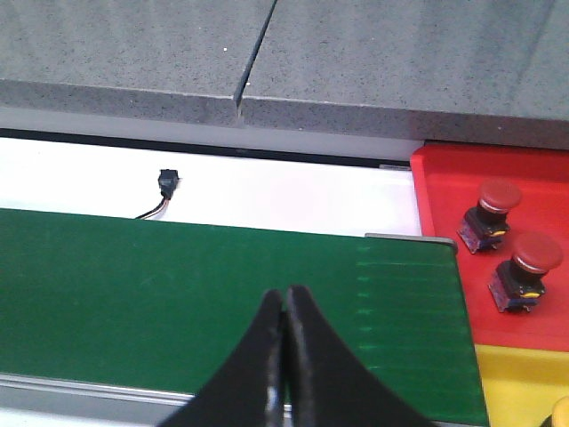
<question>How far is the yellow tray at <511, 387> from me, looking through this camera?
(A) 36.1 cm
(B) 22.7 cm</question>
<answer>(A)</answer>
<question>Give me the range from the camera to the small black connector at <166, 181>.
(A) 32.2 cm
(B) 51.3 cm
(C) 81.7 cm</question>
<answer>(B)</answer>
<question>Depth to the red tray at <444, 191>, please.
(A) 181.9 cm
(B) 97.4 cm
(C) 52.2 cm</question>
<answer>(C)</answer>
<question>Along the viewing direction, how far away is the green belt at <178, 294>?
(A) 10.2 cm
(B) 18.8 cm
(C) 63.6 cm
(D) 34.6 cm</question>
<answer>(D)</answer>
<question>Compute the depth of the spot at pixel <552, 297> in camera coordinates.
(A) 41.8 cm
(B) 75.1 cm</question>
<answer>(A)</answer>
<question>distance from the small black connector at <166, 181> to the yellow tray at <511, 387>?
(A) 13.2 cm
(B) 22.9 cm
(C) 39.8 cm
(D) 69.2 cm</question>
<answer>(C)</answer>
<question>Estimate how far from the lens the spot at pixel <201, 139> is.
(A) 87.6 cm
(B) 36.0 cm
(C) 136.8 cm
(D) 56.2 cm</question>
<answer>(D)</answer>
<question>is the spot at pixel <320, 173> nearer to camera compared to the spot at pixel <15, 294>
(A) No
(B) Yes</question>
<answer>(A)</answer>
